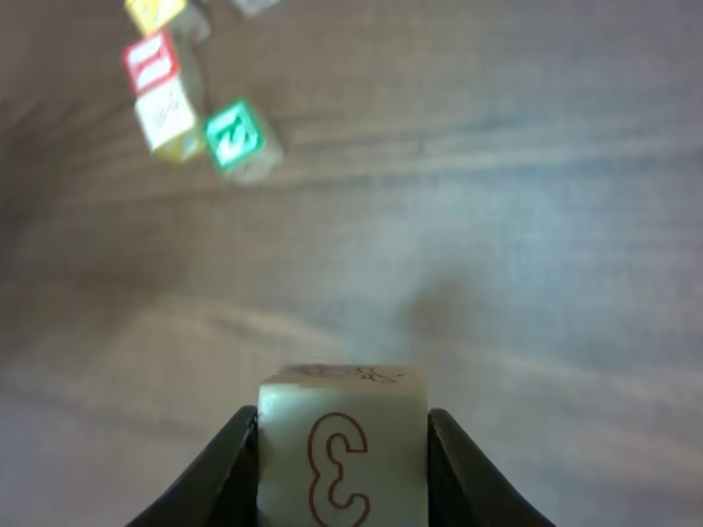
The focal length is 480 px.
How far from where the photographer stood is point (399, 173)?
0.852 ft

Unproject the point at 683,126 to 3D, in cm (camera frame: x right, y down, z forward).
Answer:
(16.2, -6.7, 23.2)

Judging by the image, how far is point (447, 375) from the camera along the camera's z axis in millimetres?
250

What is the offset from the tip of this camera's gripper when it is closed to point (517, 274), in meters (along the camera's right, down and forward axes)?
(0.087, -0.029, 0.150)

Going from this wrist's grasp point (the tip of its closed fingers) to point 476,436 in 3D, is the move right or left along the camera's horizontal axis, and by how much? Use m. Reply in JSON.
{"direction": "right", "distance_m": 0.067}

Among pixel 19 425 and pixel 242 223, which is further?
pixel 19 425

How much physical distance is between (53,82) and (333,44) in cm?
19.3

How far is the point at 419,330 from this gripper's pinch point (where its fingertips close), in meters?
0.164

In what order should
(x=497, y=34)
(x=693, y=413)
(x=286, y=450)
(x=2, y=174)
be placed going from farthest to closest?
(x=2, y=174)
(x=497, y=34)
(x=693, y=413)
(x=286, y=450)

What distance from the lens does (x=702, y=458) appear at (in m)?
0.225

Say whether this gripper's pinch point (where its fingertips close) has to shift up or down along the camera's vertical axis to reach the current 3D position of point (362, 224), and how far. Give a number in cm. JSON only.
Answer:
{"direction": "up", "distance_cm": 5.6}

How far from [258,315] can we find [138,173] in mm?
119

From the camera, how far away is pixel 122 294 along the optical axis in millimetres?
293

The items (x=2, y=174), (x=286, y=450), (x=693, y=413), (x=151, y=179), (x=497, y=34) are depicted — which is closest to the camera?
(x=286, y=450)

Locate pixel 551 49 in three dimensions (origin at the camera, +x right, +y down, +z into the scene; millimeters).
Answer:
(104, -111, 247)

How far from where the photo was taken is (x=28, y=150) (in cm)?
31.2

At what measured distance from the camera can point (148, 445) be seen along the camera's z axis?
0.285 metres

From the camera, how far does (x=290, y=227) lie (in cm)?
27.1

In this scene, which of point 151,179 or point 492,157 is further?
point 151,179

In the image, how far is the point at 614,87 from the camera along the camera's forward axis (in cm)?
24.0

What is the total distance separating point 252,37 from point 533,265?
20.8 centimetres

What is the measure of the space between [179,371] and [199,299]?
4.5 cm

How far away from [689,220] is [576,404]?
104 millimetres

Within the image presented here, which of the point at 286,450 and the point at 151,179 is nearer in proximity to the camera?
the point at 286,450

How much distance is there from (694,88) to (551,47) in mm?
70

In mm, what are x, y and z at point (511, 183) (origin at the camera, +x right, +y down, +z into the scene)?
(83, -41, 248)

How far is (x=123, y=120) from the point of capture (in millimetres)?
298
